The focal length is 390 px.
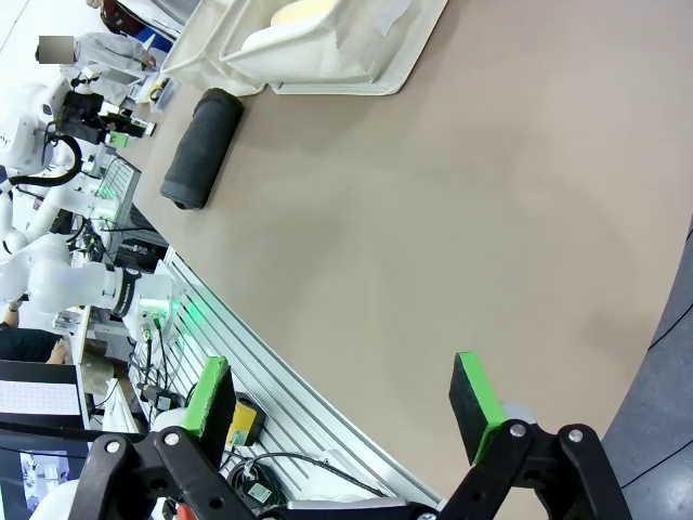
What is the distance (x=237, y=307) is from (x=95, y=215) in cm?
168.5

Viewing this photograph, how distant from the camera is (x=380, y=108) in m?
0.423

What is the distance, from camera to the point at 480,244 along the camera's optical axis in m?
0.310

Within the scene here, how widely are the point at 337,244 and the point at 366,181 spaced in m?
0.074

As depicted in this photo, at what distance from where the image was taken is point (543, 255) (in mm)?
273

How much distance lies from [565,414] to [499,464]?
19.4 cm

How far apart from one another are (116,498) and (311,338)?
337 millimetres

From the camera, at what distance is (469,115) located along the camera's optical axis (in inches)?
13.48

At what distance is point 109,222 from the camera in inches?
69.47

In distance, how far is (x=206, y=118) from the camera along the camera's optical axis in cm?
60.4

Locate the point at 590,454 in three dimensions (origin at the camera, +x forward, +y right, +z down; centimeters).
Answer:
(8.2, 6.3, 4.8)

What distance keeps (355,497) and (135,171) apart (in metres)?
1.912

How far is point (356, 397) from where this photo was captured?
0.356 metres

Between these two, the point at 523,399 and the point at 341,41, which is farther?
the point at 341,41

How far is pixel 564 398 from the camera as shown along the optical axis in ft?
0.782

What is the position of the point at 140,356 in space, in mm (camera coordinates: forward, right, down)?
(1050, -626, 261)

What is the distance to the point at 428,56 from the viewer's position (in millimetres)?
391

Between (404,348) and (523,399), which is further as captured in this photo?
(404,348)

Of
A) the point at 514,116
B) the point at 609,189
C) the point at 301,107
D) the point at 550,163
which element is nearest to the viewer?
the point at 609,189

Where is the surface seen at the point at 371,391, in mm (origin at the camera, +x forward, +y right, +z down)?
(347, 21, 111)

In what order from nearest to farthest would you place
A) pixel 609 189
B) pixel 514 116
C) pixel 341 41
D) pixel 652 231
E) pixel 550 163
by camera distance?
pixel 652 231
pixel 609 189
pixel 550 163
pixel 514 116
pixel 341 41

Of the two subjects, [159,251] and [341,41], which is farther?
[159,251]

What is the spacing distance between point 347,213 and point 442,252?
0.128 metres
